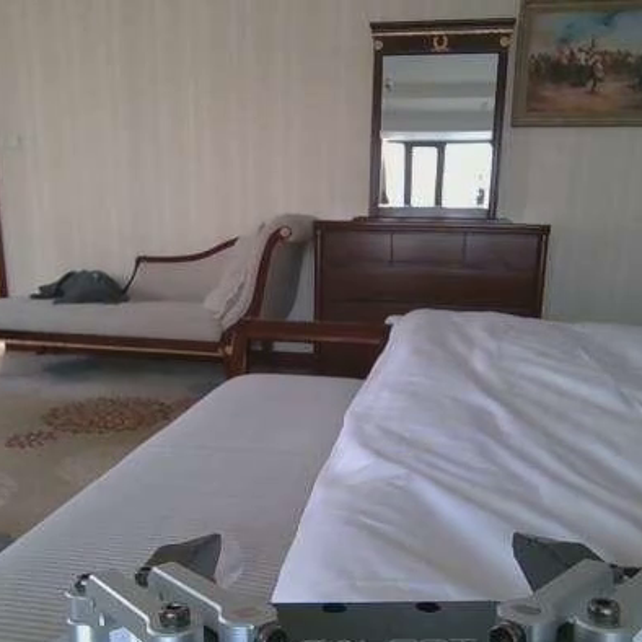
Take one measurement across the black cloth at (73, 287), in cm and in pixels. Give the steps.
Physical size ~ 46.4 cm
Edge pixels: (39, 288), (119, 286)
Size in pixels = sqrt((119 - 39)**2 + (288 - 286)**2) = 80 px
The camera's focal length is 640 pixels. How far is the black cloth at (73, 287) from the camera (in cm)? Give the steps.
Depth = focal length * physical size / size in pixels = 640 * 46.4 / 80 = 371.2 cm
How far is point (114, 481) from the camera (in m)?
1.073
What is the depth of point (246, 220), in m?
3.689
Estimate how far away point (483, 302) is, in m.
3.143
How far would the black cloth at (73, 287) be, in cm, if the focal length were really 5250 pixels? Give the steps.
Depth = focal length * physical size / size in pixels = 5250 * 46.4 / 80 = 3045.0 cm
